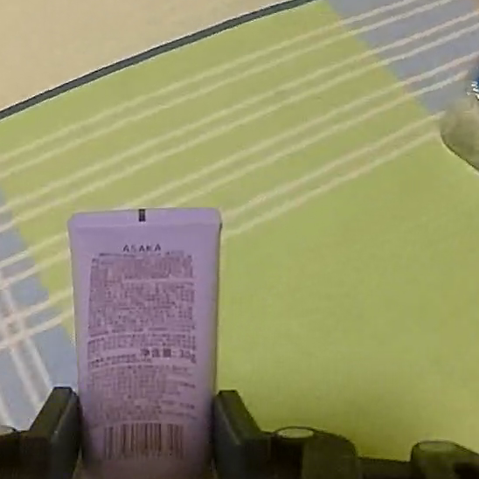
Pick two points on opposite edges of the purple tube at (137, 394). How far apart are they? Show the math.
Actual size ≈ 2.7 cm
Edge pixels: (79, 394), (212, 394)
Apparent size = 212 − 79 = 133 px
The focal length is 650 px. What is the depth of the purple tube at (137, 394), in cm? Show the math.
Distance = focal length × actual size ÷ apparent size = 650 × 2.7 ÷ 133 = 13.2 cm
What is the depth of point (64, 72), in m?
0.225
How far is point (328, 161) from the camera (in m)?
0.210
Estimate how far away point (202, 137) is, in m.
0.214
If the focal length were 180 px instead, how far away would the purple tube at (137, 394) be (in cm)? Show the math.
Distance = focal length × actual size ÷ apparent size = 180 × 2.7 ÷ 133 = 3.7 cm
